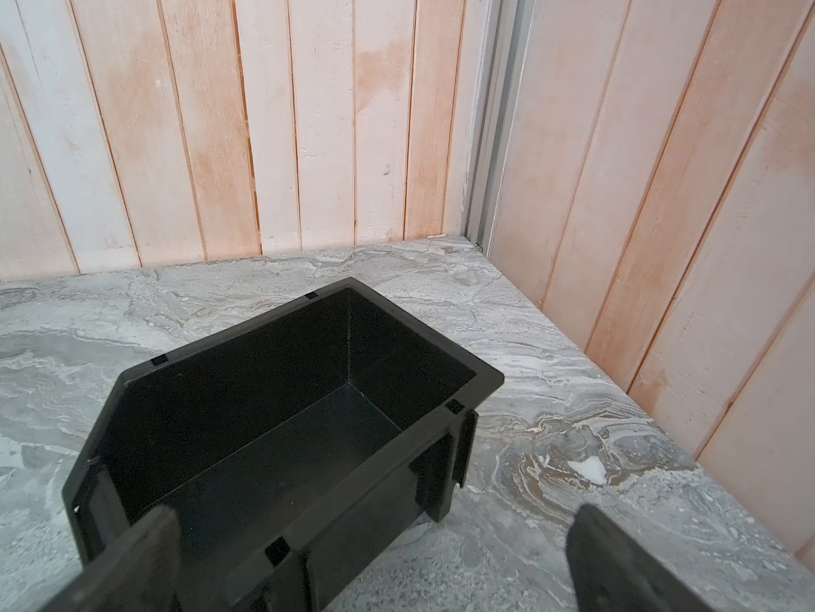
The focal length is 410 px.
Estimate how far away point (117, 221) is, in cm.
44.5
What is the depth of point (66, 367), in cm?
32.0
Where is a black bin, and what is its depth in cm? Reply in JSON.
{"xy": [296, 428], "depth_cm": 27.5}
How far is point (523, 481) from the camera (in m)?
0.246
